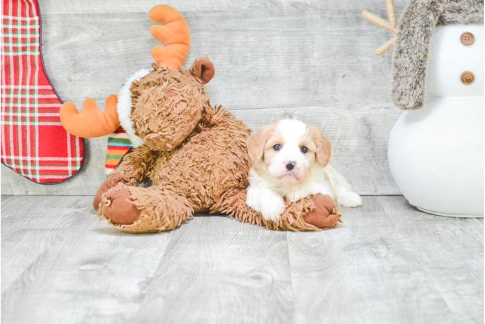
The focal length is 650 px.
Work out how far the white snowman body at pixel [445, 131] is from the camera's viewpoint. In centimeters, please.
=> 108.1
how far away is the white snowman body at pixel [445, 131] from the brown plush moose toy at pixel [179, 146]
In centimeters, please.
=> 45.0
